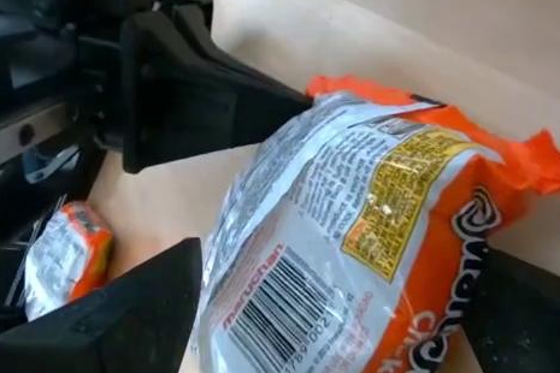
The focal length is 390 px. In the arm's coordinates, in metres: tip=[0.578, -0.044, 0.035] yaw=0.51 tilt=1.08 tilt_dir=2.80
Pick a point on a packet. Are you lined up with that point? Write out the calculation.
Packet: at (359, 211)
Where the gripper would land if lowered vertically: (324, 253)
Error right in the picture ≈ 0.020 m
Error up in the picture ≈ 0.006 m
Picture right, in the arm's axes = (cos(yaw), sin(yaw)) = (cos(0.51), sin(0.51)) = (0.873, 0.488)
Picture up, in the arm's axes = (-sin(yaw), cos(yaw)) = (-0.488, 0.873)
Move = error right · picture right + error up · picture up = 0.020 · (0.873, 0.488) + 0.006 · (-0.488, 0.873) = (0.015, 0.015) m
Target = tip + move = (0.578, -0.044) + (0.015, 0.015) = (0.593, -0.029) m
Distance to move = √(0.015² + 0.015²) = 0.021 m
Lined up (within 0.02 m)? 0.021 ≥ 0.02, so no
